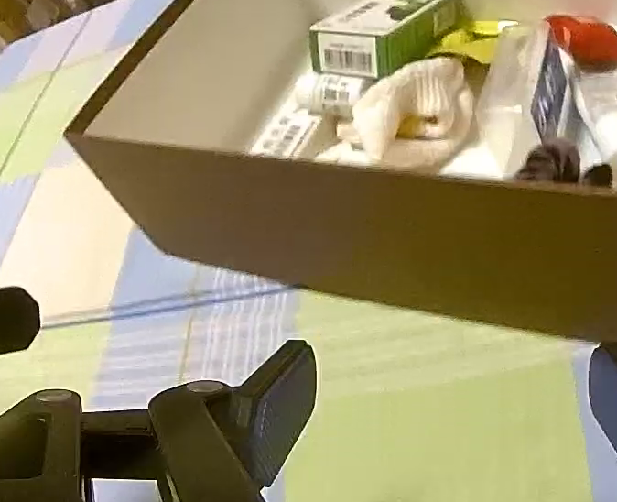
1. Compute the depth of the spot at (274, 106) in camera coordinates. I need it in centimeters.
52.5 cm.
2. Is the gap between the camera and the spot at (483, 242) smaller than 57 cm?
Yes.
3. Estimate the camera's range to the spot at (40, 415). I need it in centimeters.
8.7 cm.
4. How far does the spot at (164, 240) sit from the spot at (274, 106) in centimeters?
14.6 cm.
